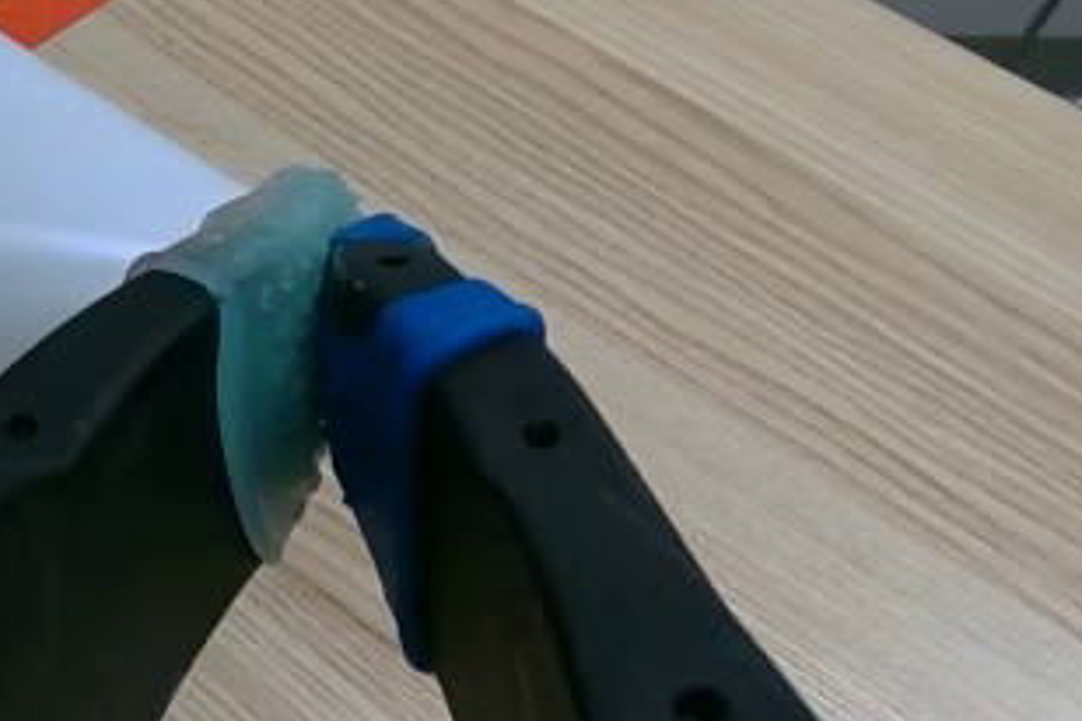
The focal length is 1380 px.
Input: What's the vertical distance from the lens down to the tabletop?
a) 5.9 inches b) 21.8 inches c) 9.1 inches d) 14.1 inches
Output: c
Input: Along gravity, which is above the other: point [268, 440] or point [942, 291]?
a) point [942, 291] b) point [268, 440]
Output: b
